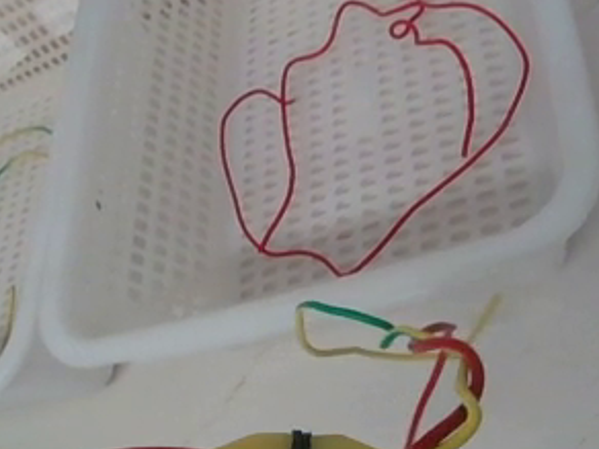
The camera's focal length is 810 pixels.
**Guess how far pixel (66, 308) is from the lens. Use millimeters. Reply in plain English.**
Pixel (66, 308) is at a depth of 382 millimeters.

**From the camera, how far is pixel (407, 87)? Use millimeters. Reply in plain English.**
From the lens, pixel (407, 87) is about 455 millimeters away.

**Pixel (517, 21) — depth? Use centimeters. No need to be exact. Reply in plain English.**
The estimated depth of pixel (517, 21) from the camera is 43 centimeters.

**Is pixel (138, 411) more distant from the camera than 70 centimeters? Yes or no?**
no

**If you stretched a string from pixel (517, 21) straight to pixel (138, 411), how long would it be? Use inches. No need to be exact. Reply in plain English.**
The real-world distance between pixel (517, 21) and pixel (138, 411) is approximately 12 inches.

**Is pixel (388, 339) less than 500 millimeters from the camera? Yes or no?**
yes

